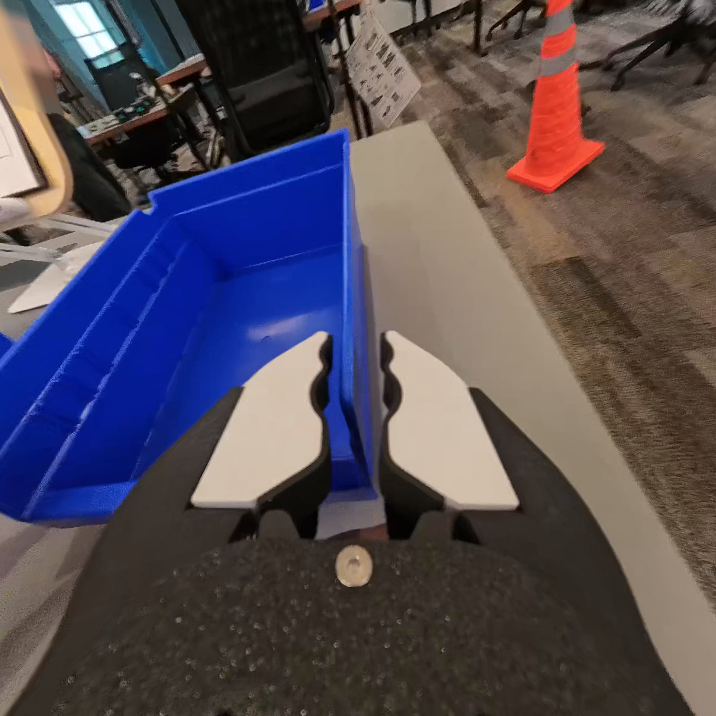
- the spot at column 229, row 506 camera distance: 0.062 metres
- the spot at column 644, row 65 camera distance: 1.991 metres
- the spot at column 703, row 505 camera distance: 0.672 metres
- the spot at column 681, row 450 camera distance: 0.740 metres
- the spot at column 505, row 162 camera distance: 1.719 metres
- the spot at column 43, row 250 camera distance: 0.499 metres
